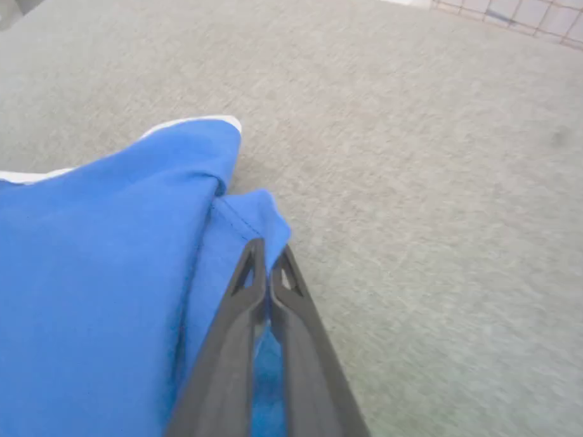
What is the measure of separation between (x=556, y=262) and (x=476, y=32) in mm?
148

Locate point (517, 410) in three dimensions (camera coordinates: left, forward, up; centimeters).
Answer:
(-8.2, 12.0, -7.0)

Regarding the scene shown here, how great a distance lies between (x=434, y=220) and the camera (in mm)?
151

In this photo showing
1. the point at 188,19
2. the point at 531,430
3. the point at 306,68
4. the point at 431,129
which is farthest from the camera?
the point at 188,19

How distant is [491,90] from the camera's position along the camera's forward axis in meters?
0.180

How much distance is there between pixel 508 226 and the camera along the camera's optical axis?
0.483 feet

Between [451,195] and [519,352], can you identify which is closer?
[519,352]

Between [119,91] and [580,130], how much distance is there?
270 millimetres

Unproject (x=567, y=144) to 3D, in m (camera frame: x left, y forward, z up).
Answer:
(-0.133, 0.163, 0.036)

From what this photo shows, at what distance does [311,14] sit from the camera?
0.223 m

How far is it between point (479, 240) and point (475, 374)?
5.5cm

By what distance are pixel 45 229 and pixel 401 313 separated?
0.168 meters

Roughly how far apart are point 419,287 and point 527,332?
4.2 centimetres

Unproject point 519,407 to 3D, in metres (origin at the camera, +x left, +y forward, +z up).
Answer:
(-0.083, 0.121, -0.069)

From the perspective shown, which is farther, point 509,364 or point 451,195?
point 451,195

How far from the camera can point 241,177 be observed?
0.168 m

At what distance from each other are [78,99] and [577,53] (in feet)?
1.044

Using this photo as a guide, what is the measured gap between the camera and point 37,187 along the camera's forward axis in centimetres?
15.1

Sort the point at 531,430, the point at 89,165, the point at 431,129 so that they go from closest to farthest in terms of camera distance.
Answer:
the point at 531,430, the point at 89,165, the point at 431,129

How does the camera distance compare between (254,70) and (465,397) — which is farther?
(254,70)

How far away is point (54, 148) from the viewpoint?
7.59 inches

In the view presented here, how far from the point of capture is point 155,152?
14.8cm

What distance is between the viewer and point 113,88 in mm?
209
